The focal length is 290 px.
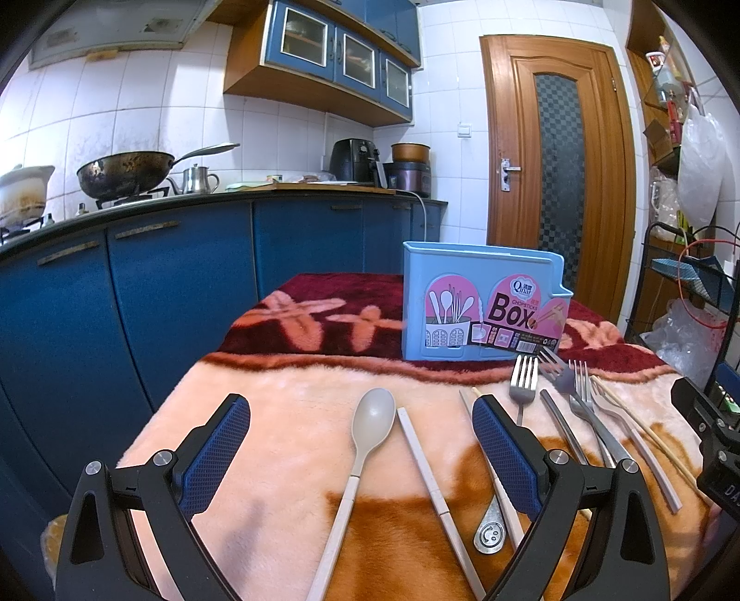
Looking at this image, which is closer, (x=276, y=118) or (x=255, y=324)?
(x=255, y=324)

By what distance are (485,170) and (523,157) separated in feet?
0.839

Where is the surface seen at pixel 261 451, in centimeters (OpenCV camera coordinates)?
(-6.5, 8.6, 15.9)

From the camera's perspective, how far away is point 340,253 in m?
0.974

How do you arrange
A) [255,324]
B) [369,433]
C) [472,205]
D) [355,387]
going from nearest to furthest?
[369,433] < [355,387] < [255,324] < [472,205]

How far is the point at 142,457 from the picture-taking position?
136 millimetres

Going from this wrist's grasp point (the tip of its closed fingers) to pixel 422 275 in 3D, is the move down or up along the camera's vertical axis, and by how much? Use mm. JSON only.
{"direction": "up", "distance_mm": 70}

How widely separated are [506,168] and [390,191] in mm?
707

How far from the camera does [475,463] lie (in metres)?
0.151

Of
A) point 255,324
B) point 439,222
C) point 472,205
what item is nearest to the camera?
point 255,324

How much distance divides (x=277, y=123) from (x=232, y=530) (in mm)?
1492

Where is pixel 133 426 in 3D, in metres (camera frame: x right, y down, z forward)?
(-0.563, 0.270, 0.489)

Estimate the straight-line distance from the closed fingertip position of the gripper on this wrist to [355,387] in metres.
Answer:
0.099

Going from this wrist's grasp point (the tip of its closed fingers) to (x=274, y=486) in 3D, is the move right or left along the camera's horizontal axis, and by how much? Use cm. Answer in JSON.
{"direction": "left", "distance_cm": 5.1}

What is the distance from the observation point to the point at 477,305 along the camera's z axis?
24.8 centimetres

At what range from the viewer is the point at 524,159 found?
113.8 cm

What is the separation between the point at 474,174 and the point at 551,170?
0.458 meters

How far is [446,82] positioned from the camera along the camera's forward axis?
4.118 feet

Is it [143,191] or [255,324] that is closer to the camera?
[255,324]

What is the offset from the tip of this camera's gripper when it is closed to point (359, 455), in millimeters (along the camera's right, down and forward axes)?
(-2, 46, 22)

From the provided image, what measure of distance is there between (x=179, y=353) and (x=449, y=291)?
0.631 m

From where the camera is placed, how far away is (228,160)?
98.9cm

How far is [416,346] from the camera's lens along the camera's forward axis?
0.900 ft

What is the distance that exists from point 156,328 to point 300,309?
1.342ft

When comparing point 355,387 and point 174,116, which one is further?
point 174,116

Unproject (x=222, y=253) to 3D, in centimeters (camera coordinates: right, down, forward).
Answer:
(-34.6, -15.4, 62.6)

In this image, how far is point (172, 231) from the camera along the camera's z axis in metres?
0.505
